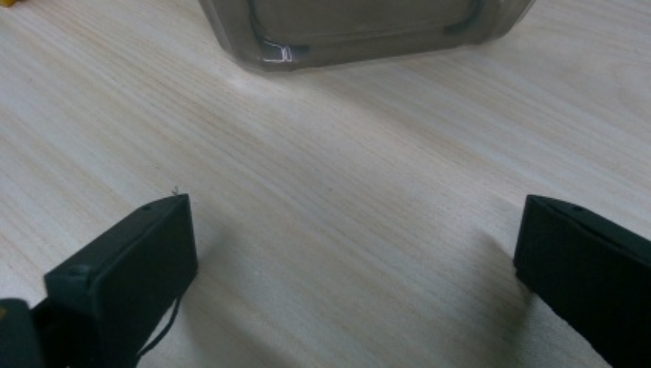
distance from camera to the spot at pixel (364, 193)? 10.9 centimeters.
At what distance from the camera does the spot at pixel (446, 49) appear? 13.7 centimeters.
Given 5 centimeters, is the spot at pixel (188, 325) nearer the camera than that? No.
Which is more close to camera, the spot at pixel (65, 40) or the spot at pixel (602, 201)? The spot at pixel (602, 201).
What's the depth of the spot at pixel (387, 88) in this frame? 12.8 centimeters.
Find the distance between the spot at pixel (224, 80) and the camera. 13.0 centimeters.
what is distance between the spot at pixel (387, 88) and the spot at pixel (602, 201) 8.1 centimeters.
